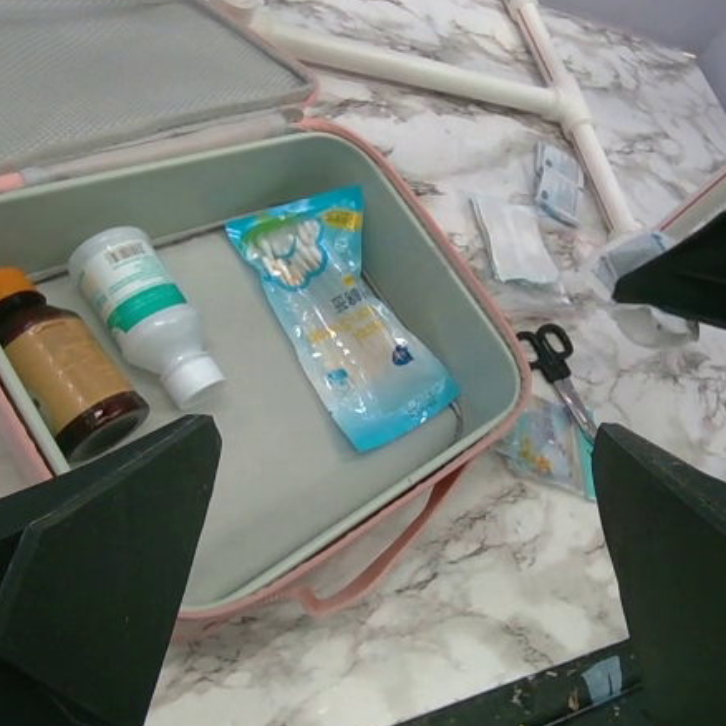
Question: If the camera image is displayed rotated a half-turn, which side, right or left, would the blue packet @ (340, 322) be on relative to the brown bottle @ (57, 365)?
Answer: left

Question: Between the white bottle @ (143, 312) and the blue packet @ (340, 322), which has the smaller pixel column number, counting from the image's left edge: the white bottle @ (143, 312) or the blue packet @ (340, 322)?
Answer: the white bottle

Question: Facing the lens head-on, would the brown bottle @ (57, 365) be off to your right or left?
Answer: right

